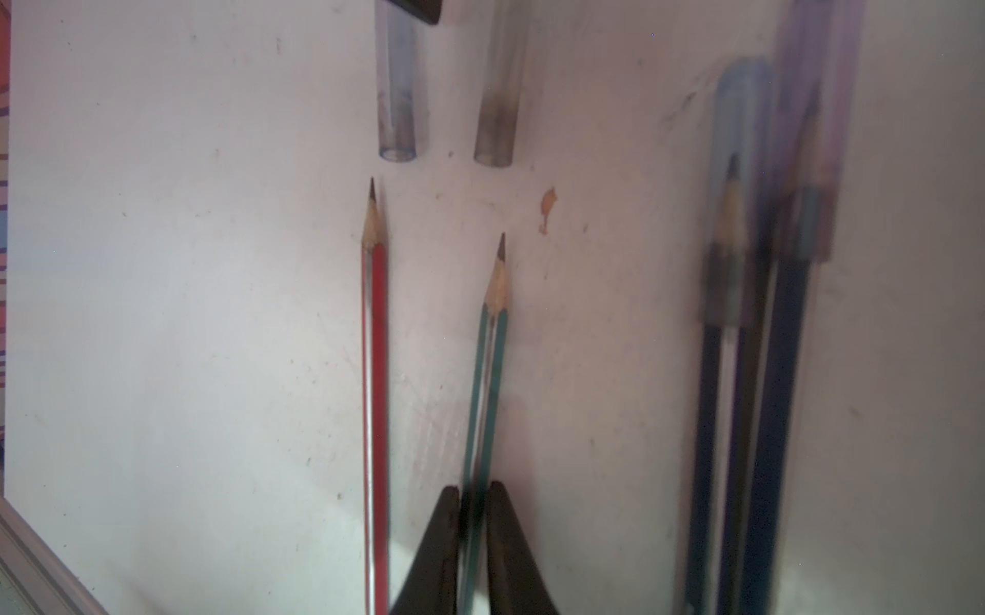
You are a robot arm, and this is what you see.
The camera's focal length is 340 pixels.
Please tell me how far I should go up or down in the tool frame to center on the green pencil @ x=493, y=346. up 4 centimeters
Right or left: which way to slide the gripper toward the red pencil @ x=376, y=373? left
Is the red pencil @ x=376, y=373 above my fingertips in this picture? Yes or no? yes
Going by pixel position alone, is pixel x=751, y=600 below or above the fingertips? below
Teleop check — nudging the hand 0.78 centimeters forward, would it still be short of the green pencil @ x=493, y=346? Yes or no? yes
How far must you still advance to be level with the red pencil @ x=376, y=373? 3 centimeters
